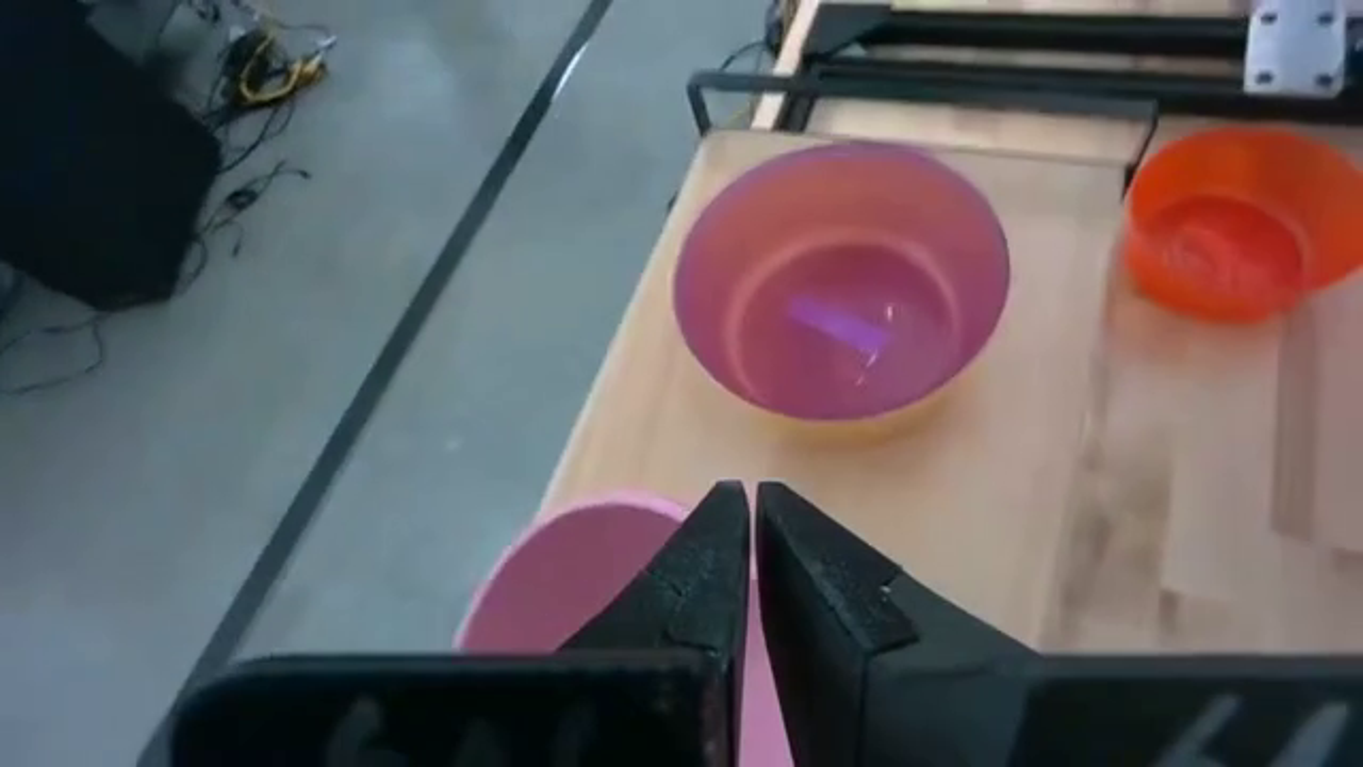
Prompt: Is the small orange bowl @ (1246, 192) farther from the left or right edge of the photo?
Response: left

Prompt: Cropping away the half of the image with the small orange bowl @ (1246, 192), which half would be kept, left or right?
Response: left

